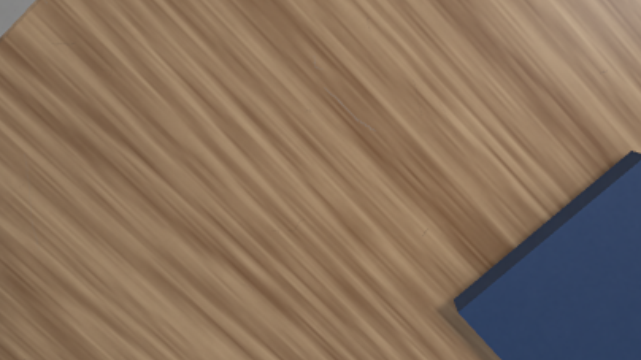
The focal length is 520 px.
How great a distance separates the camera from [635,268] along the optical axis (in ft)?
0.439

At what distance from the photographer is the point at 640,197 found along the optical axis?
130 mm

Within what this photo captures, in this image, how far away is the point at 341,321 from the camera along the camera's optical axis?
15.4cm

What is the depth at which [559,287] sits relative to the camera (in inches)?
5.39

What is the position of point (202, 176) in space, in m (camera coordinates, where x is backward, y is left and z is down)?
(-0.150, 0.032, -0.001)

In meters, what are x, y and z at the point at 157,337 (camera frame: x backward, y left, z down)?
(-0.161, 0.047, 0.046)

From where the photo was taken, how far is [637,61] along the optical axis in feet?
0.431

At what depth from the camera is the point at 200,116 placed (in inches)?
5.79

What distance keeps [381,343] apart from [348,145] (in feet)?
0.196

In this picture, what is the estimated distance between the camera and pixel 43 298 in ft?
0.531

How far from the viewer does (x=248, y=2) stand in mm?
140

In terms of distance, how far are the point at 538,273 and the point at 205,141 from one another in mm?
99

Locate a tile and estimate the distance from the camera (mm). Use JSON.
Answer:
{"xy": [621, 305], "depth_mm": 136}
